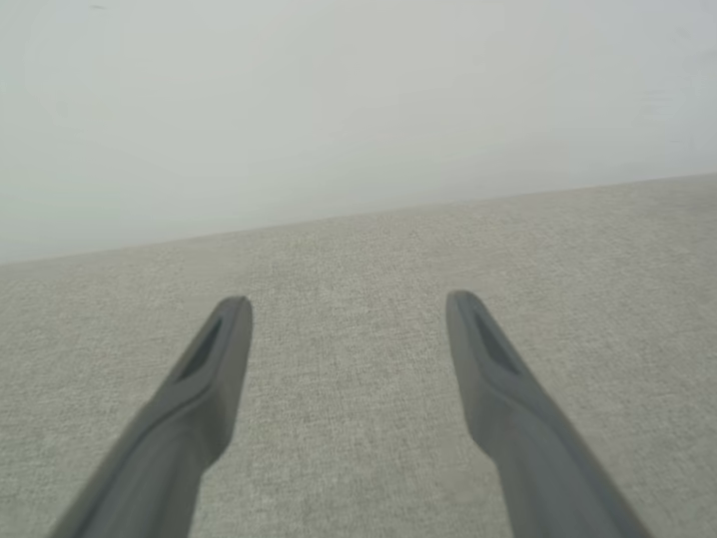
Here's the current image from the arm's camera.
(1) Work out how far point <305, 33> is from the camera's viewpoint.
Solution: 47.1 cm
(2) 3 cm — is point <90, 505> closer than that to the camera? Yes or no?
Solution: No
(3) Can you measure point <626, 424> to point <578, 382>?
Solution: 2.5 cm
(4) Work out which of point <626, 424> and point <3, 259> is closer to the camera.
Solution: Point <626, 424>
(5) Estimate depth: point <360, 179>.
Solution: 55.0 cm
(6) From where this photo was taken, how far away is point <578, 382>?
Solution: 20.3 cm
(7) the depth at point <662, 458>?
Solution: 17.0 cm
